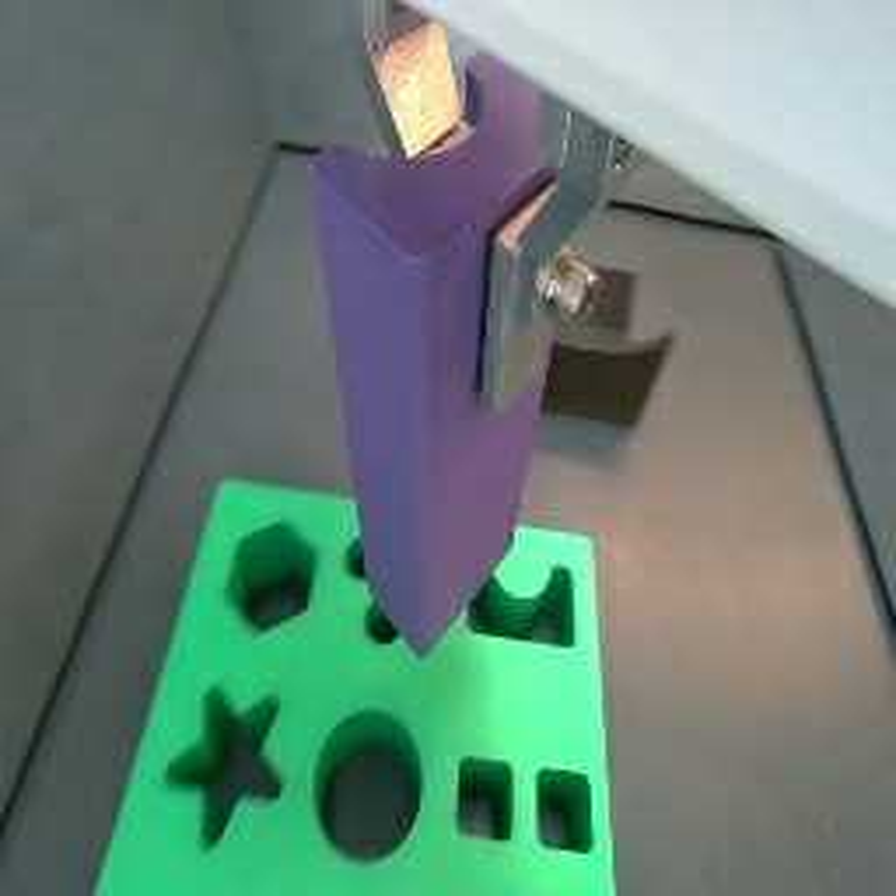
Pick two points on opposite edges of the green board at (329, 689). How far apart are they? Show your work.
True span: about 22.8 cm
Edges: (159, 689), (600, 689)
Span in the image = 600 - 159 = 441 px
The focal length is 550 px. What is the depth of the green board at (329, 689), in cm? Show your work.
Depth = focal length * true span / span in the image = 550 * 22.8 / 441 = 28.4 cm
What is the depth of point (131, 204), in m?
0.373
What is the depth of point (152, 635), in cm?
33.6
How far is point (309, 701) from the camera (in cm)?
27.8
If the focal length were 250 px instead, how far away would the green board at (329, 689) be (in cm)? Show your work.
Depth = focal length * true span / span in the image = 250 * 22.8 / 441 = 12.9 cm
